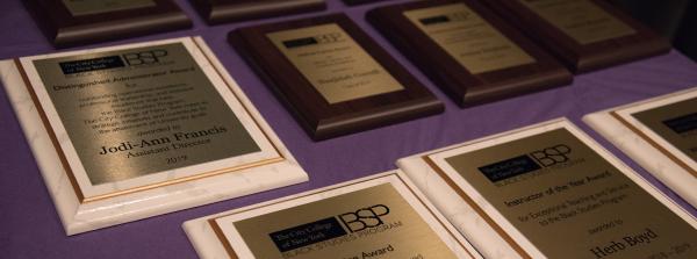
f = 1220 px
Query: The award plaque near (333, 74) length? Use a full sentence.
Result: The actual length of the award plaque near (333, 74) is close to 0.202 meters.
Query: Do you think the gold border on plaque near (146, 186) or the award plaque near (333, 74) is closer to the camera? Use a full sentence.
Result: From the camera's viewpoint, the closer of the gold border on plaque near (146, 186) and the award plaque near (333, 74) is the gold border on plaque.
